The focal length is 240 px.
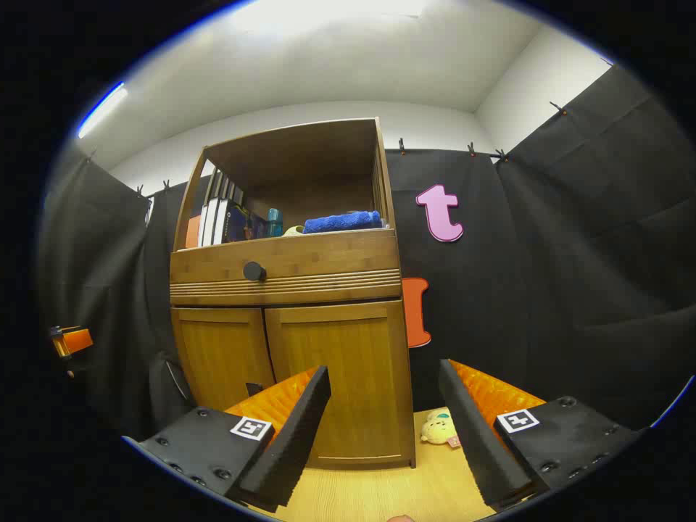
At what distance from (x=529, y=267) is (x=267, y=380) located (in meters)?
1.089

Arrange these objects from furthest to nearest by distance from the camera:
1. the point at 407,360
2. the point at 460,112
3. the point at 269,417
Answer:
the point at 460,112
the point at 407,360
the point at 269,417

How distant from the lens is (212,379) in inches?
17.10

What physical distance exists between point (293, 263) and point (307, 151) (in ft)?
1.697

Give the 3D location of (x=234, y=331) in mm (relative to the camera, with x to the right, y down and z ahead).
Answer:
(-258, 174, 456)

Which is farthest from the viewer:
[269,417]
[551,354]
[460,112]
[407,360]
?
[460,112]

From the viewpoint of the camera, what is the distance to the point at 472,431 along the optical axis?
0.201ft

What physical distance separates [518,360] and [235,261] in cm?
114.0

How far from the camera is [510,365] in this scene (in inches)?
29.32

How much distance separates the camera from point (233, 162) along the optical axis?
712mm

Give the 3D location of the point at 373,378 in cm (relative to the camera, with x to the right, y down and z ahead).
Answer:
(4.6, 27.3, 41.9)

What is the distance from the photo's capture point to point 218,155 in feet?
2.154

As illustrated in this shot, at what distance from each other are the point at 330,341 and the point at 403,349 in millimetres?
148

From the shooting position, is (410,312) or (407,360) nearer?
(407,360)

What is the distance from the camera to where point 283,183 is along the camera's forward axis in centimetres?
90.4

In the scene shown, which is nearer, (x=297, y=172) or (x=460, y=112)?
(x=297, y=172)

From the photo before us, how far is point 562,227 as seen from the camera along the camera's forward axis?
0.634m

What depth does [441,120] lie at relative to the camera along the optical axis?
1.880 meters

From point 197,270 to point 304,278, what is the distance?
27.9 cm

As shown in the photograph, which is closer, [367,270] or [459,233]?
[367,270]

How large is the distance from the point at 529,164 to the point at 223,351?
4.722 ft

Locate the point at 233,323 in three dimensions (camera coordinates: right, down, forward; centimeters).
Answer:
(-25.8, 15.3, 45.8)

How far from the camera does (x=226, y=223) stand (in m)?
0.589
